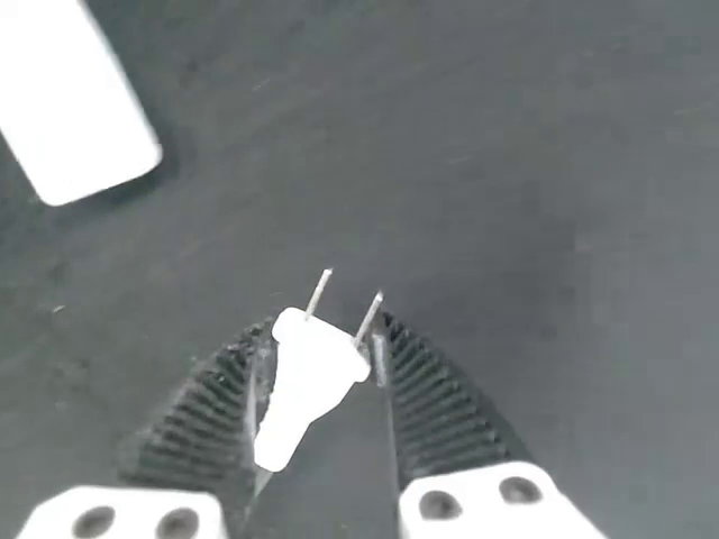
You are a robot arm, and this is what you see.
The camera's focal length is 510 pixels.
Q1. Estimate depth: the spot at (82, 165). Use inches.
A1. About 5.9 inches.

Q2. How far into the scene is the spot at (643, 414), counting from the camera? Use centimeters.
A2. About 26.6 centimeters.

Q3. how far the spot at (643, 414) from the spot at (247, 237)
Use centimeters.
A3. About 22.5 centimeters.

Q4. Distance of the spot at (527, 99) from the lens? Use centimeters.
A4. About 19.5 centimeters.

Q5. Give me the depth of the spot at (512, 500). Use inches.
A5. About 3.0 inches.

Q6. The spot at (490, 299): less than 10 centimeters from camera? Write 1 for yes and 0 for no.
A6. 0

